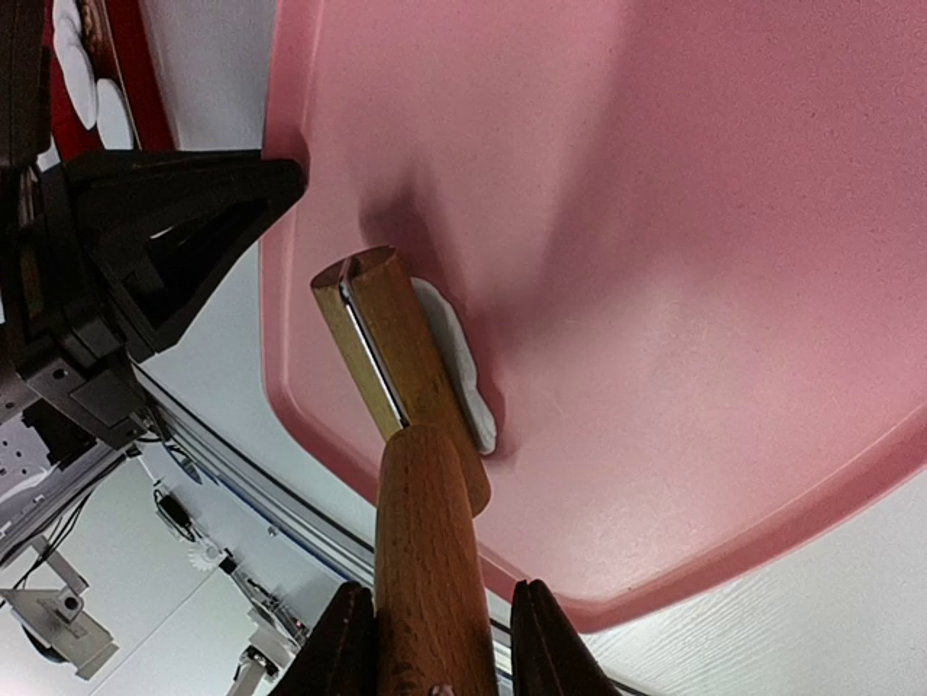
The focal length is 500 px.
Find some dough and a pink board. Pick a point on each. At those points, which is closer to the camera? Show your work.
Dough: at (461, 380), depth ≈ 16.5 cm
Pink board: at (665, 218), depth ≈ 10.9 cm
Compare the depths: 10.9 < 16.5
Closer to the camera: pink board
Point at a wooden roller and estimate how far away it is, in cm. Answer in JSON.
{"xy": [388, 338], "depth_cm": 14.5}
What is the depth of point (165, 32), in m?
0.169
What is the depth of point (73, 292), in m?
0.100
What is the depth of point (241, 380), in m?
0.312
